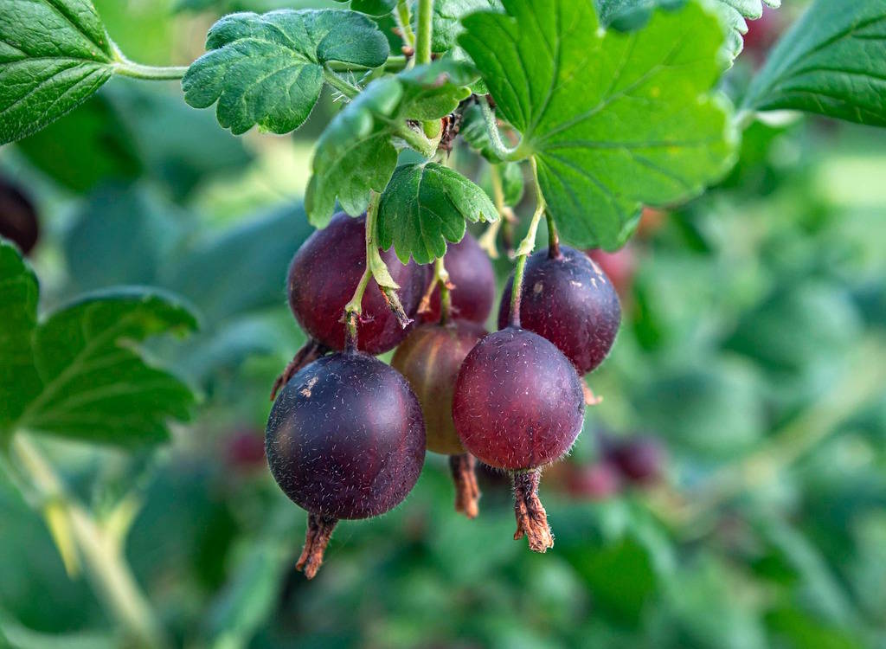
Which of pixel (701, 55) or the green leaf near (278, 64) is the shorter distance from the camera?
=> pixel (701, 55)
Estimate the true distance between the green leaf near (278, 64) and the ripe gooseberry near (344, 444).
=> 2 inches
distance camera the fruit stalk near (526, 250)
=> 6 inches
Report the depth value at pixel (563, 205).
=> 6 inches
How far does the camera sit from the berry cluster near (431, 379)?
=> 7 inches
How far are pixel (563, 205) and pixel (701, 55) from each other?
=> 1 inch
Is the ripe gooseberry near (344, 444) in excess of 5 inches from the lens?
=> yes
